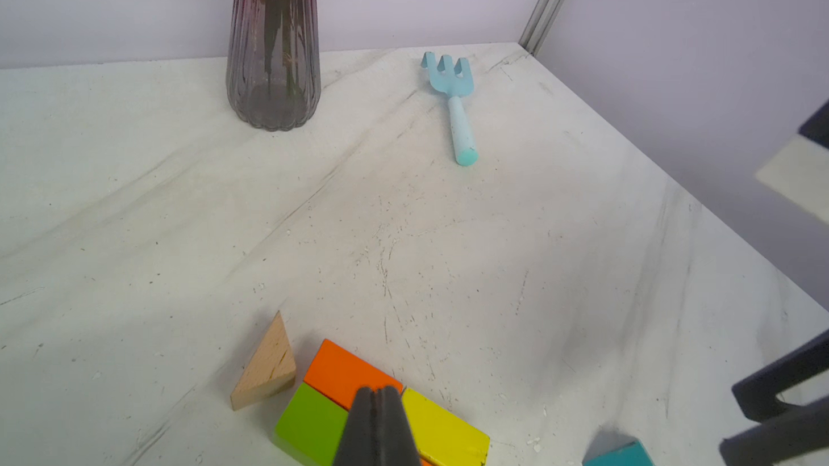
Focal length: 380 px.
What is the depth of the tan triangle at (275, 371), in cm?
24.0
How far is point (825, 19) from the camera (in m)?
0.443
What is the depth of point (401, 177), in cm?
42.3
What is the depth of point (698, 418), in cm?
31.5
